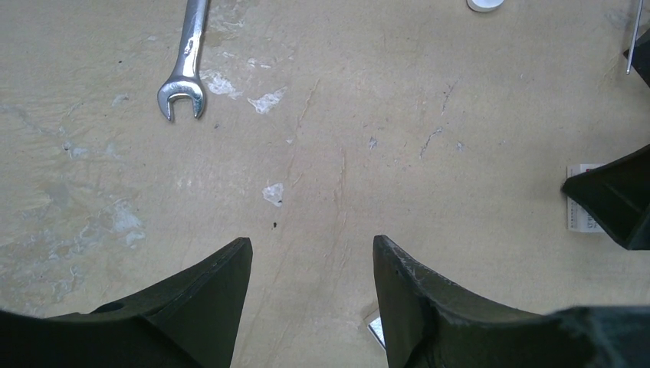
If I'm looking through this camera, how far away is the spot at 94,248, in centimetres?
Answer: 23.6 centimetres
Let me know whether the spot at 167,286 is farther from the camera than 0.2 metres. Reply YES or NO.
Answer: NO
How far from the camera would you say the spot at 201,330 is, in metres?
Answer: 0.088 metres
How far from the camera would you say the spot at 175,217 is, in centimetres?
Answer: 24.2 centimetres
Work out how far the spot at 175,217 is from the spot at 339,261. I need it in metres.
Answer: 0.127 metres
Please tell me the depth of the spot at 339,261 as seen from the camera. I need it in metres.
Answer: 0.253 metres
